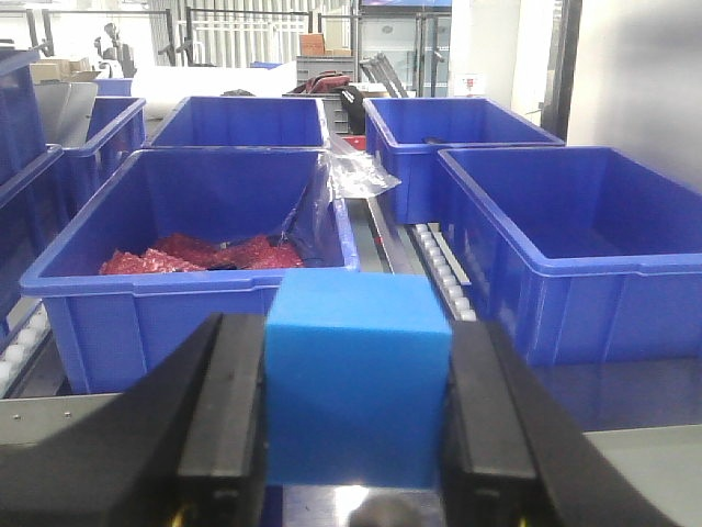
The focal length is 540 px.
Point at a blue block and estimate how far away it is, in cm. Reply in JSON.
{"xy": [359, 343], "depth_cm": 9.4}
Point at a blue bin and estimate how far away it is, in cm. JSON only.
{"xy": [115, 324], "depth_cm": 58.5}
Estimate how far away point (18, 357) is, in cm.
71.3
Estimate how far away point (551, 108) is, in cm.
132.6
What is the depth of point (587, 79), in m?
1.296
